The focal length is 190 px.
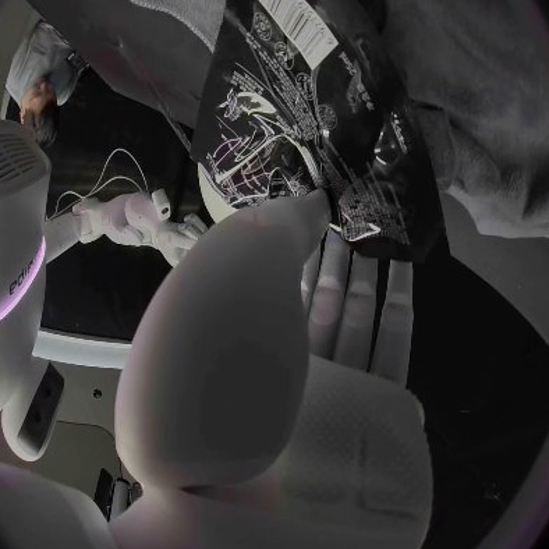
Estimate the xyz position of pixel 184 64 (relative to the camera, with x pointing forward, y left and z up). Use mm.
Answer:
(155, 106, 202)

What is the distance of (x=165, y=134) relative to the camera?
0.84 metres

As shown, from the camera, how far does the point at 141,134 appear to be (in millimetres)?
764

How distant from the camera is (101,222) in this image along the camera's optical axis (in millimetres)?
414

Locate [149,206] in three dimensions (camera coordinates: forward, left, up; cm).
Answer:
(39.0, 30.5, 13.0)

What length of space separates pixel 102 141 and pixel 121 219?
2.498ft

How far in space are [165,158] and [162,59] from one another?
0.98 m

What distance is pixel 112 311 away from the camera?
4.041 feet

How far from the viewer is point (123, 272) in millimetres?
1152

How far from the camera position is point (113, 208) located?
408 mm

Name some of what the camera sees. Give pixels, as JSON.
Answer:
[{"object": "packet", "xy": [296, 103]}]

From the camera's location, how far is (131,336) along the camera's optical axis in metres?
1.48

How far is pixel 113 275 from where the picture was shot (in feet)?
3.63
